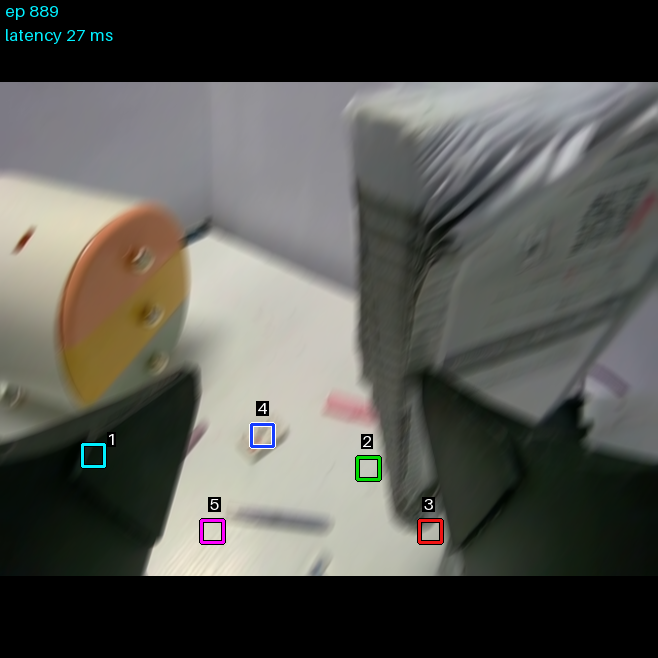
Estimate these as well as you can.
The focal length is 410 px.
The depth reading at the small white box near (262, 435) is 0.509 m.
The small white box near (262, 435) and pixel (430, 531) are 0.229 m apart.
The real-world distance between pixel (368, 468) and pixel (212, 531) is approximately 0.201 m.
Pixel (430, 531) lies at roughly 0.467 m from the camera.
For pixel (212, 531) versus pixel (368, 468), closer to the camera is pixel (212, 531).
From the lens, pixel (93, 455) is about 0.082 m away.
